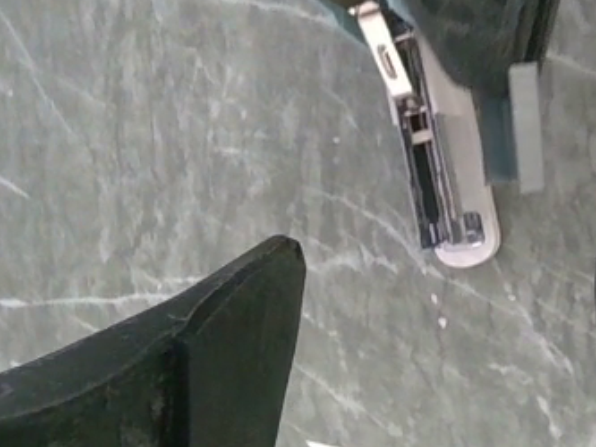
Q: So how far is the spot at (332, 303) from the spot at (400, 54)? Measure in centimeters.
A: 13.1 centimeters
Q: Find which of the spot at (332, 303) and the spot at (272, 428) lies farther from the camera.
A: The spot at (332, 303)
Q: distance from camera to the spot at (102, 362)? Measure in centimeters.
A: 9.5 centimeters
Q: How far does the spot at (102, 362) sit from the spot at (272, 428)? Measure in centimeters.
A: 4.7 centimeters
Q: i need the depth for the spot at (378, 365)
Measure in centimeters.
A: 36.2 centimeters
Q: What distance is the spot at (591, 93) from the camera at? Measure in centimeters.
A: 28.8 centimeters
Q: Camera distance of the spot at (437, 219)? Measure in centimeters.
A: 31.4 centimeters
Q: How far is the spot at (400, 54) from where the picture was taken? Measure in centimeters.
A: 29.8 centimeters
